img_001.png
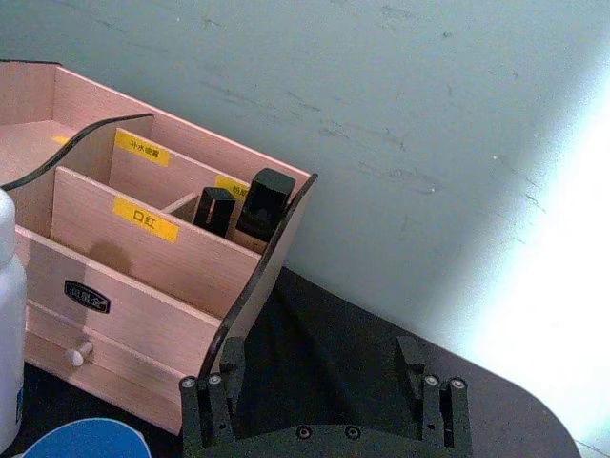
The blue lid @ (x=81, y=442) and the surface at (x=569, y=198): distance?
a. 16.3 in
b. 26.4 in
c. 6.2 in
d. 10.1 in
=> a.
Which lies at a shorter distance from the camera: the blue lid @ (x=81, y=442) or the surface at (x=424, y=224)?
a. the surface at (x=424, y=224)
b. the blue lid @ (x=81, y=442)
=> b.
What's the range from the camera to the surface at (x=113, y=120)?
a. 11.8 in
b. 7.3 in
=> a.
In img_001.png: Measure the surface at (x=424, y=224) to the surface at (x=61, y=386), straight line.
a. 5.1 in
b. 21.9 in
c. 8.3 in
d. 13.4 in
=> d.
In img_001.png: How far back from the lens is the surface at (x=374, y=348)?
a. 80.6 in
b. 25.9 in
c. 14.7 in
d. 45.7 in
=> c.
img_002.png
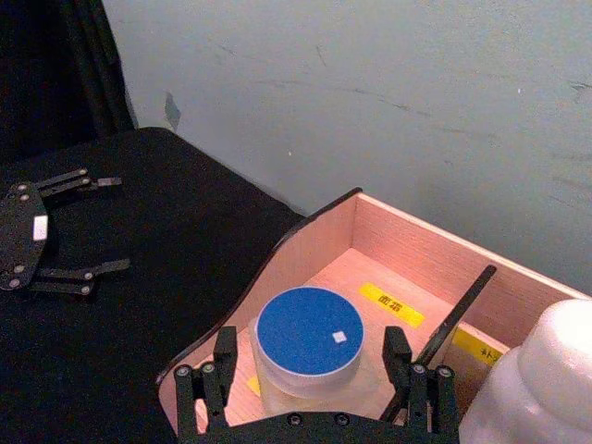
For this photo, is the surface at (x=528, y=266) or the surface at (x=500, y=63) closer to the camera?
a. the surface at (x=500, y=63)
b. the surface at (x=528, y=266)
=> a.
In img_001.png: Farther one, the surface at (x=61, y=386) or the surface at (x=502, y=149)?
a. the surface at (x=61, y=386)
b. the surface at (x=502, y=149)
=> b.
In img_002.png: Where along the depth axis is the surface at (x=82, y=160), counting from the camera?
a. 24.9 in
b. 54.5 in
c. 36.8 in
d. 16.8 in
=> a.
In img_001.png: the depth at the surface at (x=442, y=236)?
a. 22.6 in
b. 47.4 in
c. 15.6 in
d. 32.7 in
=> c.
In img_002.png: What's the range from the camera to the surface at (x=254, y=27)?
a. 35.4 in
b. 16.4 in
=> b.
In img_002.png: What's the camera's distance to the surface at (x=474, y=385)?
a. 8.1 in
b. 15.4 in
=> a.
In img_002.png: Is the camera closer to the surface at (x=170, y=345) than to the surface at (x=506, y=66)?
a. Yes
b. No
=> b.
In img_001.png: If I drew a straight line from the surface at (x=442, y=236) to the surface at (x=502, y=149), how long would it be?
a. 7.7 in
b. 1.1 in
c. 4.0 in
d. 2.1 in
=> c.
